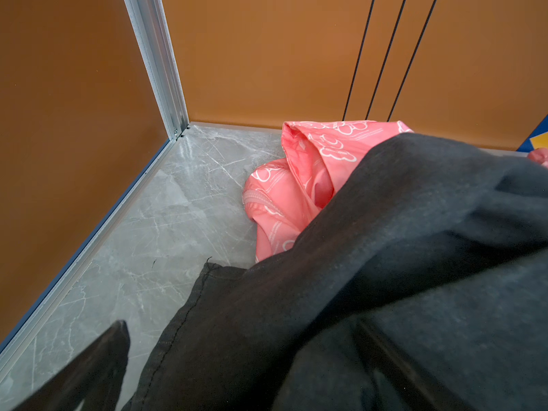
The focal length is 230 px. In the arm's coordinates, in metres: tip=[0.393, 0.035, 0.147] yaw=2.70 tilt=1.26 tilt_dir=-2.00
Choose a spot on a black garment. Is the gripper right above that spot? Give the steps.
Black garment: at (393, 333)
Spot straight below the gripper: (249, 392)
Error right in the image: about 0.052 m
Error up in the image: about -0.007 m, ignoring height (the point only appears above the landing spot because of the viewpoint)
Image right, in the arm's axes = (cos(yaw), sin(yaw)) = (cos(2.70), sin(2.70)) = (-0.904, 0.427)
Image up, in the arm's axes = (-sin(yaw), cos(yaw)) = (-0.427, -0.904)
Move = error right * image right + error up * image up = 0.052 * (-0.904, 0.427) + (-0.007) * (-0.427, -0.904) = (-0.044, 0.029) m
Goal = tip + move = (0.393, 0.035) + (-0.044, 0.029) = (0.349, 0.064) m
Distance to move = sqrt((-0.044)^2 + 0.029^2) = 0.053 m
Lined up (within 0.02 m)? 0.053 >= 0.02, so no
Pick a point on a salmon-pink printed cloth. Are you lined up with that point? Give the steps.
Salmon-pink printed cloth: at (290, 187)
Spot straight below the gripper: (249, 392)
Error right in the image: about 0.052 m
Error up in the image: about 0.159 m
Image right, in the arm's axes = (cos(yaw), sin(yaw)) = (cos(2.70), sin(2.70)) = (-0.904, 0.427)
Image up, in the arm's axes = (-sin(yaw), cos(yaw)) = (-0.427, -0.904)
Move = error right * image right + error up * image up = 0.052 * (-0.904, 0.427) + 0.159 * (-0.427, -0.904) = (-0.115, -0.122) m
Goal = tip + move = (0.393, 0.035) + (-0.115, -0.122) = (0.278, -0.087) m
Distance to move = sqrt((-0.115)^2 + (-0.122)^2) = 0.168 m
Lined up (within 0.02 m)? 0.168 >= 0.02, so no
